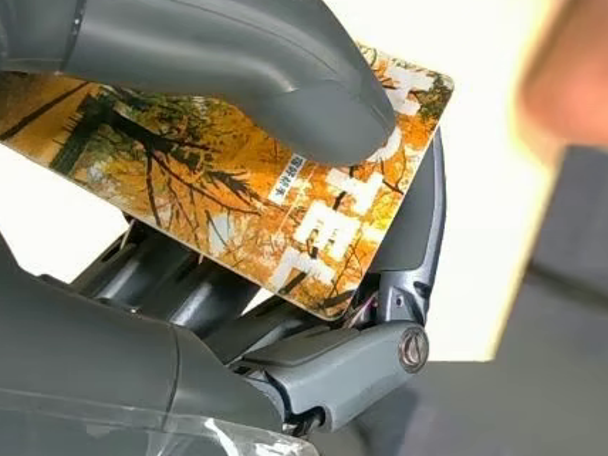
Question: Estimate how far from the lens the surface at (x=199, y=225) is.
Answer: 13.2 centimeters

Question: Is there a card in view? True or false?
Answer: true

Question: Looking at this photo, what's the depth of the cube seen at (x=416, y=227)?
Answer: not in the image

